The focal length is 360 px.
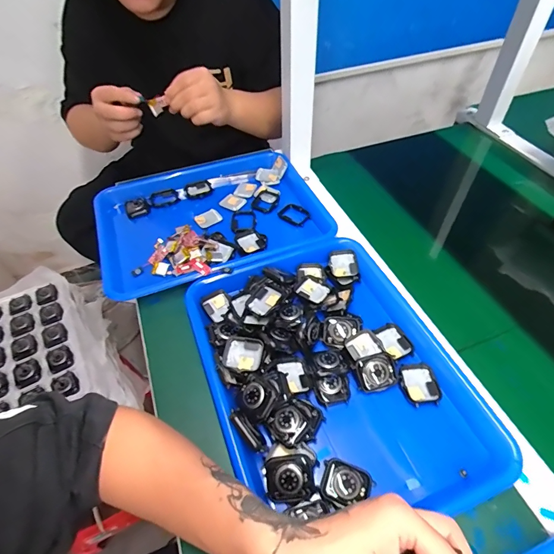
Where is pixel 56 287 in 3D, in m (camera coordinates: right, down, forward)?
(-0.432, 0.020, 0.710)

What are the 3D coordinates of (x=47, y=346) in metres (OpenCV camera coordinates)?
(-0.390, 0.118, 0.618)

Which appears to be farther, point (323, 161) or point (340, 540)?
point (323, 161)

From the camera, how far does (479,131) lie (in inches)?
29.98

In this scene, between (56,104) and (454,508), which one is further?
(56,104)

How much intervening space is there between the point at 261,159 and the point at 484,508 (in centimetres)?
57.0

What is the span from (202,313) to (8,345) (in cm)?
40.3

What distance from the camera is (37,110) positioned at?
92.5cm

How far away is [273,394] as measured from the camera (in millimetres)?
358

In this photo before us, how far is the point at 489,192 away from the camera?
0.86 m

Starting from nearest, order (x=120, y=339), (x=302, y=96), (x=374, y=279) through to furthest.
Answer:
(x=374, y=279), (x=302, y=96), (x=120, y=339)

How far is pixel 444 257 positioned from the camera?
1.00 metres

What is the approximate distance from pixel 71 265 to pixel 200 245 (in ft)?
3.53

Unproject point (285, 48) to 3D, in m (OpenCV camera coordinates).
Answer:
(0.012, -0.328, 0.520)

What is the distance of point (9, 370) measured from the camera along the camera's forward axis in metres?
0.58

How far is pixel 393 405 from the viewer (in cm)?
38.1

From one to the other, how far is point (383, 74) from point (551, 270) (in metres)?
0.86

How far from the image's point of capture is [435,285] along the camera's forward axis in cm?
105.0

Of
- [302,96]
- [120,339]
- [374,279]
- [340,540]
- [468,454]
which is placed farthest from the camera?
[120,339]

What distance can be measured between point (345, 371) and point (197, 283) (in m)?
0.21

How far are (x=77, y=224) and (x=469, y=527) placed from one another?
86.2cm

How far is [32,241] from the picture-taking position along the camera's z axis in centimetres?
122.4

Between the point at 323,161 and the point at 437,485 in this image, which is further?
the point at 323,161
